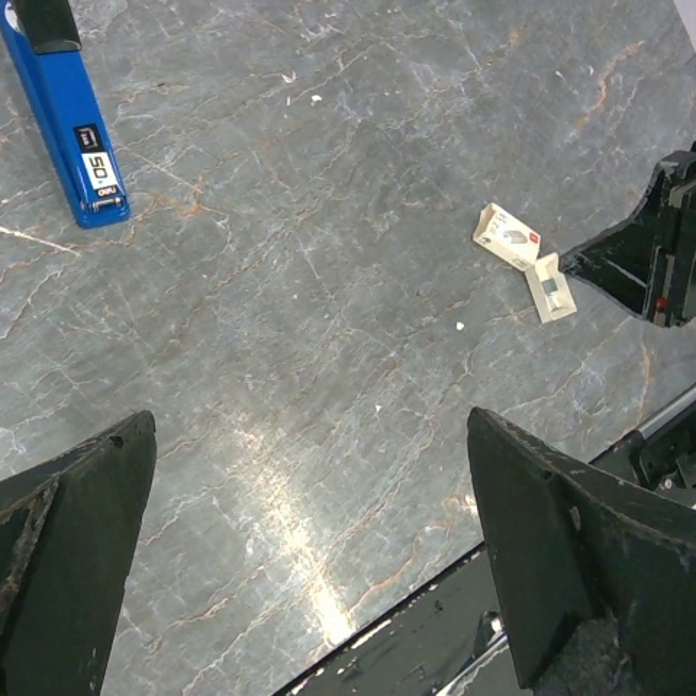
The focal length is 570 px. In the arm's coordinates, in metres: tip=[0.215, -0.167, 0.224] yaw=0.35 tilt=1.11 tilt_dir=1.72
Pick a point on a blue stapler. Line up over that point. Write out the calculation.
Blue stapler: pixel (39, 28)
Going straight down, the gripper lands at: (178, 451)
Offset right in the image ≈ -0.093 m
Offset up in the image ≈ 0.218 m
Image right, in the arm's axes = (cos(yaw), sin(yaw)) = (cos(0.35), sin(0.35)) = (0.939, 0.343)
Image up, in the arm's axes = (-sin(yaw), cos(yaw)) = (-0.343, 0.939)
Move = offset right · image right + offset up · image up = -0.093 · (0.939, 0.343) + 0.218 · (-0.343, 0.939) = (-0.162, 0.173) m
New position = tip + move = (0.215, -0.167) + (-0.162, 0.173) = (0.053, 0.006) m
Distance to move = √((-0.162)² + 0.173²) = 0.237 m
Lined up to begin with (within 0.02 m)? 0.237 ≥ 0.02, so no
